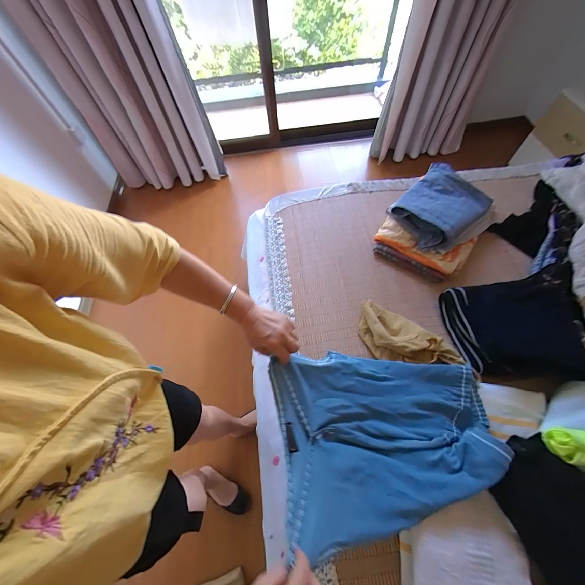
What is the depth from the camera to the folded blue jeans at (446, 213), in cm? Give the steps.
Edge pixels: (477, 188), (418, 249)
True span parallel to the image plane ≈ 26.3 cm
Span in the image = √((477 − 418)² + (249 − 188)²) = 85 px
Focal length ≈ 250 px
Depth = focal length × true span ÷ span in the image = 250 × 26.3 ÷ 85 = 77.4 cm
